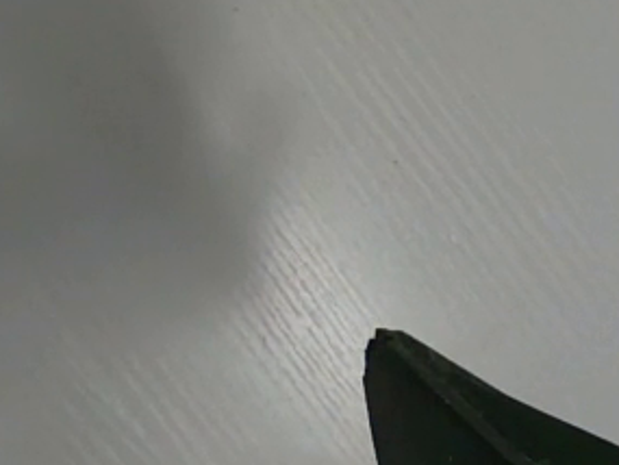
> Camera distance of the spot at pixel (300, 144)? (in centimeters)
That's 25.4 centimeters.
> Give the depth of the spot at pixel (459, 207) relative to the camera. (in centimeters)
Depth: 26.6 centimeters.
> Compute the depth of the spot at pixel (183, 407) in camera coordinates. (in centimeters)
I'd say 25.9 centimeters.
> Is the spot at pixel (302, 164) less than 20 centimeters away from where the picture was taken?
Nope
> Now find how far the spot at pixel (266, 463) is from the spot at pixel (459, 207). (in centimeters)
It's about 9.8 centimeters.
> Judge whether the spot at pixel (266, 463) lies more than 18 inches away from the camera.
Nope
